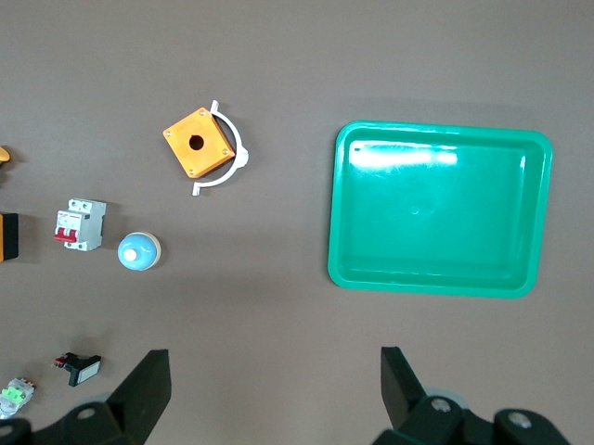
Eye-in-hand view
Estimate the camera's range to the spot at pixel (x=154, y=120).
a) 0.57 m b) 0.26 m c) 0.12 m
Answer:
a
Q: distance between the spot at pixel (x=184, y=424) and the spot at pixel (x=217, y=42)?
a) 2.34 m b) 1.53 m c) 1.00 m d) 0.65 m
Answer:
d
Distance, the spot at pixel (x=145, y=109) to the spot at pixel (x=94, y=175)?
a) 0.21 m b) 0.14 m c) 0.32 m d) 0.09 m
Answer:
b
